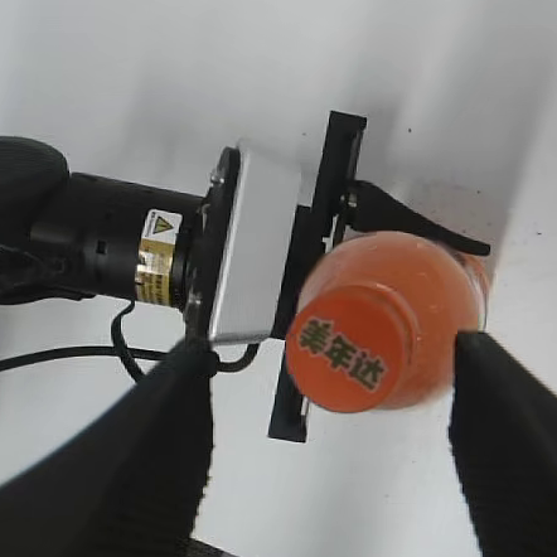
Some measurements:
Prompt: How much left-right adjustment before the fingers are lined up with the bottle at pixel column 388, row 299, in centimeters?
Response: 1.4 to the right

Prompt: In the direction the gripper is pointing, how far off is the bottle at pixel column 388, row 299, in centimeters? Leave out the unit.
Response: 2.7

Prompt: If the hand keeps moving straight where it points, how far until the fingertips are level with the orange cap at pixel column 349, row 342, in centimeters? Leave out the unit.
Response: 2.1

